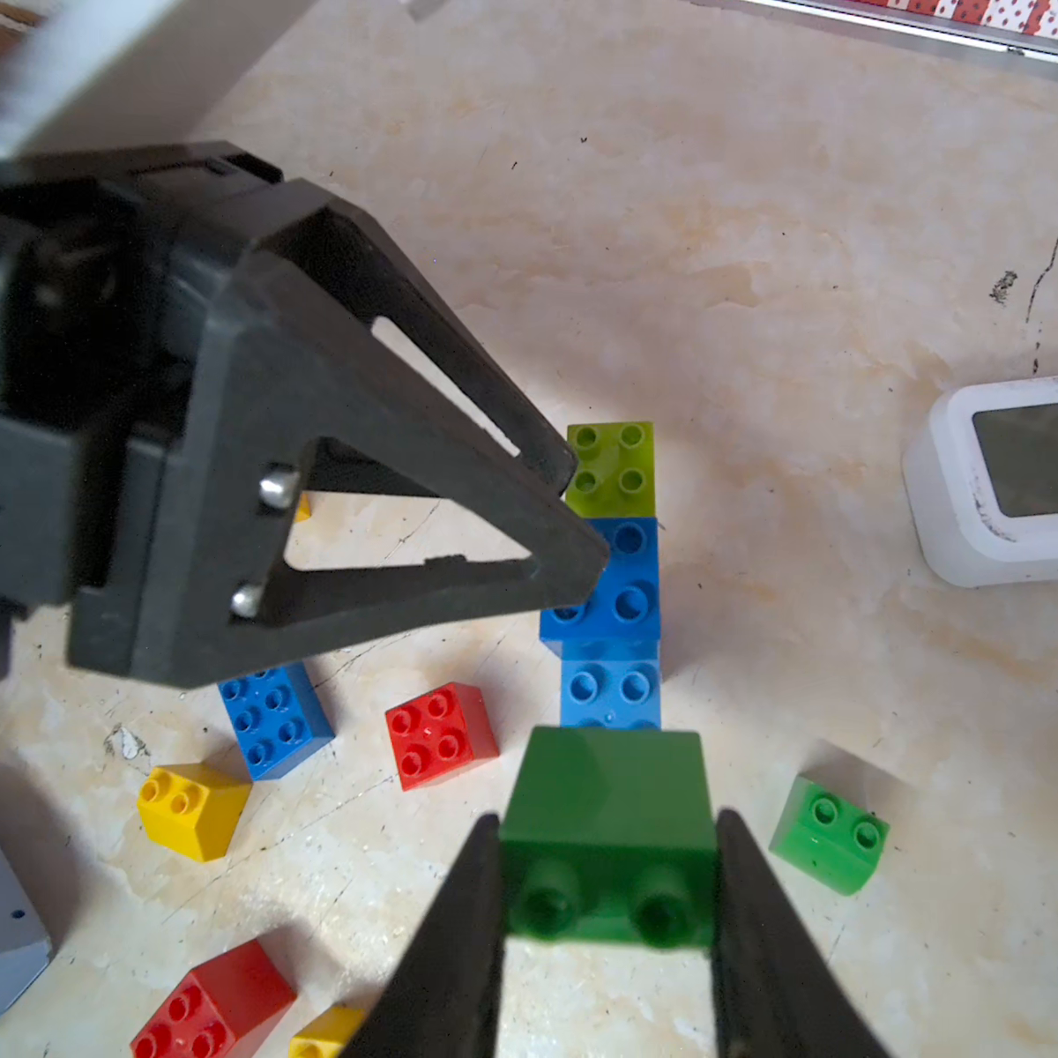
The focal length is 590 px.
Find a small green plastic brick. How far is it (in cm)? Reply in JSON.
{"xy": [611, 846], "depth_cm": 8.4}
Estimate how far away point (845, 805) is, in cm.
22.8
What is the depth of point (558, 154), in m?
0.387
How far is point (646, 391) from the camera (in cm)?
32.5
